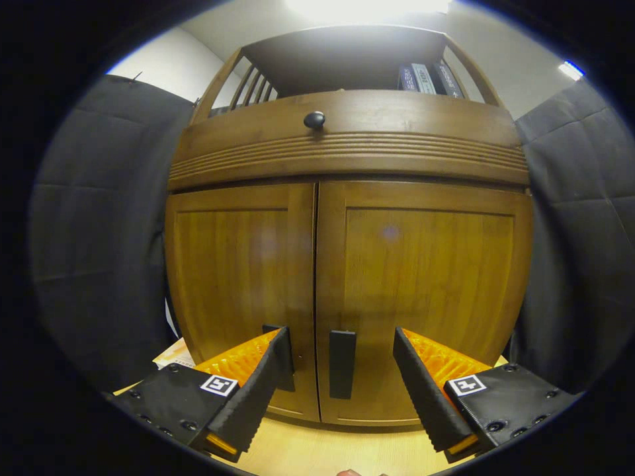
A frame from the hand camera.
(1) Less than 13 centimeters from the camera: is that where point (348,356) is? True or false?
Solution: False.
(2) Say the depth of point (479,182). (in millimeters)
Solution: 181 millimeters.
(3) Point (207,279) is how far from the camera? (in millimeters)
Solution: 271 millimeters.
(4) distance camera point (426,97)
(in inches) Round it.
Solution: 7 inches.
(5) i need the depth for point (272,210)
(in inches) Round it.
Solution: 9 inches.
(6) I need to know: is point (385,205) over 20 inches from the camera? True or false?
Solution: False.
